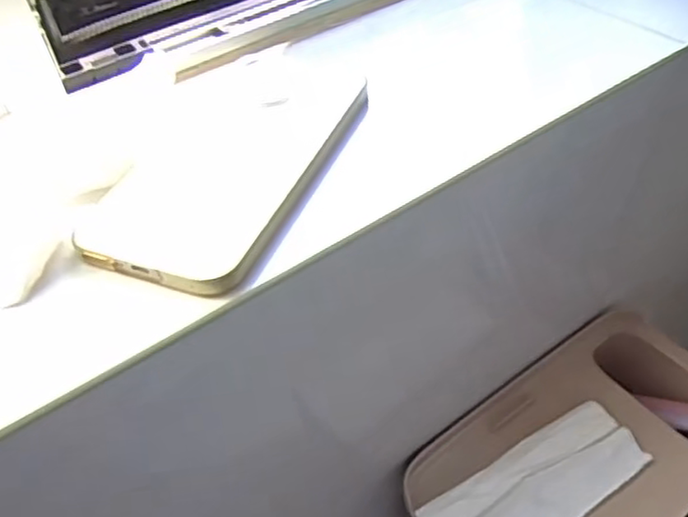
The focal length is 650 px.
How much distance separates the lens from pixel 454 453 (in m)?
0.444

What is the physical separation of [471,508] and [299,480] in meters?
0.794

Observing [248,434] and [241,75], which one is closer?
[241,75]

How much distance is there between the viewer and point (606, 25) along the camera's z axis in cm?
38.3

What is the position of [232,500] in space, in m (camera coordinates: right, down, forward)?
(-0.185, 0.401, 1.087)

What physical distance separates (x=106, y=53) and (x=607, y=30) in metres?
0.281

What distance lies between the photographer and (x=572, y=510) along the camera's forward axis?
41.6 cm

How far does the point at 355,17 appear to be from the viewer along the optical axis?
1.326 ft

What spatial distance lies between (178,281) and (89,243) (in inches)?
1.67

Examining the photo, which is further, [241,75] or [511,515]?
[511,515]

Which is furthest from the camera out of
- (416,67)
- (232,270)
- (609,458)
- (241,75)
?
(609,458)

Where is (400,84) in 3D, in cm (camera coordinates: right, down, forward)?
(3.2, -9.9, 37.2)

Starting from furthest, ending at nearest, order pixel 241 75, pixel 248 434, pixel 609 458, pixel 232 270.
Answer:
1. pixel 248 434
2. pixel 609 458
3. pixel 241 75
4. pixel 232 270

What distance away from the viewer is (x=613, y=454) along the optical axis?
43.6cm

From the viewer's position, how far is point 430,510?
40.7 centimetres

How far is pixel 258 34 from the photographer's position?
0.375m

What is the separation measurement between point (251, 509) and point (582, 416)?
81.4 cm

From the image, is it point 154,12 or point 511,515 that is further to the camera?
point 511,515

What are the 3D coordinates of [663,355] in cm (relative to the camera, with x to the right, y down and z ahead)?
(24.4, 7.4, 50.0)

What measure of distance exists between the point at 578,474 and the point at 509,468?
4.5 cm

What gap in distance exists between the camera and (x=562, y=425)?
0.441m

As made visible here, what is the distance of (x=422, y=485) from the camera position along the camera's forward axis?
0.422 metres

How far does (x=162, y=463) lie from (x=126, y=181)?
2.465 ft
